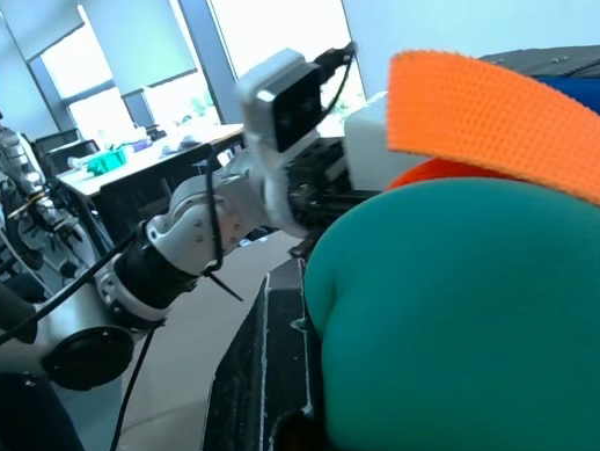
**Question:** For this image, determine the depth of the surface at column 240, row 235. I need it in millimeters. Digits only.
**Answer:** 347

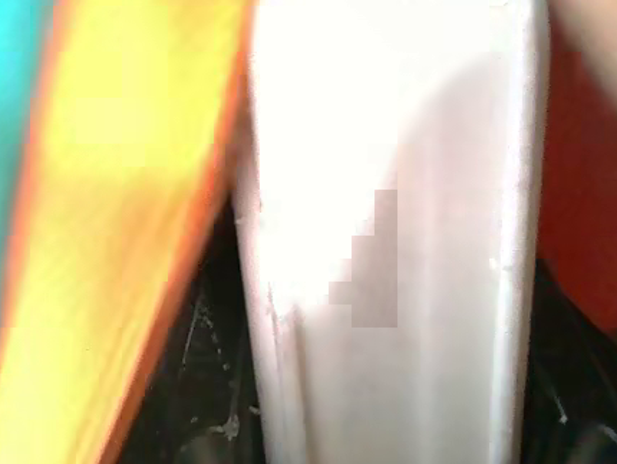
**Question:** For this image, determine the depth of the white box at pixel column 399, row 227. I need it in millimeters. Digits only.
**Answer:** 58

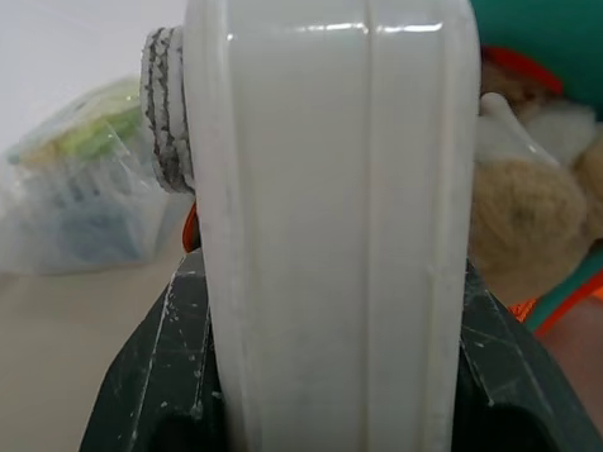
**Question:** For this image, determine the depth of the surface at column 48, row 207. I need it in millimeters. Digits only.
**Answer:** 465

